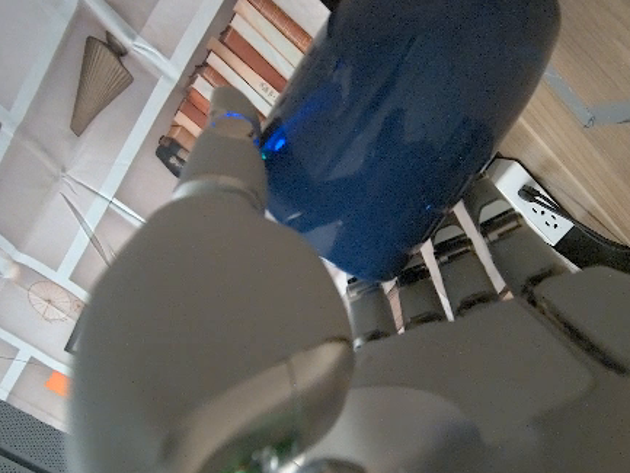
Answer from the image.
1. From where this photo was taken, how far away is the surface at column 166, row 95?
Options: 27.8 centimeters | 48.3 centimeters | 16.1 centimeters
48.3 centimeters
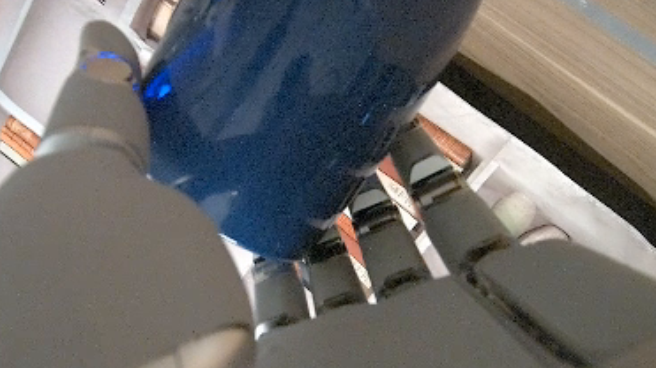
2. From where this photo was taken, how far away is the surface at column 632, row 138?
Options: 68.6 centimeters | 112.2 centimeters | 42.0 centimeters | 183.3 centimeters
42.0 centimeters
